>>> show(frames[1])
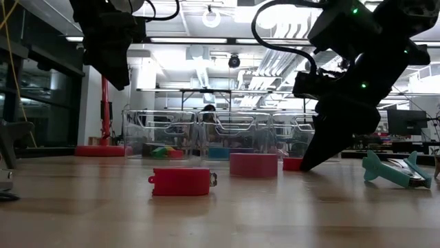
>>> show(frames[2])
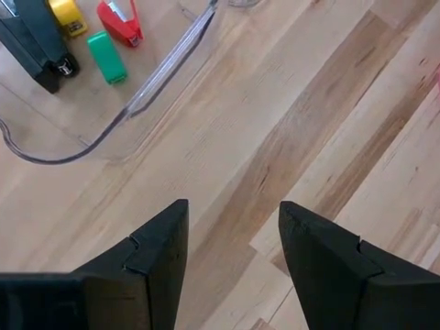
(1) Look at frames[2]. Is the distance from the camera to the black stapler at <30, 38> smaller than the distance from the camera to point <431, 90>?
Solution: Yes
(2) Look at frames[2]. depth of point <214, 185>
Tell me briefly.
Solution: I'd estimate 25.1 cm.
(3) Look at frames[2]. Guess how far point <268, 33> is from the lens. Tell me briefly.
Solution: Roughly 26.6 cm.
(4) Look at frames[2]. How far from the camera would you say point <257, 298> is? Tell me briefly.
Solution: Maybe 24.6 cm.
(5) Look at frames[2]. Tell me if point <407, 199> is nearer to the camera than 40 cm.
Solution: Yes
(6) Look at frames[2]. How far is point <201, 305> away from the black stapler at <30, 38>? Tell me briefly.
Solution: 24.6 cm or so.
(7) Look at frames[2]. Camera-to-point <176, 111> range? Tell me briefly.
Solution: About 25.4 cm.
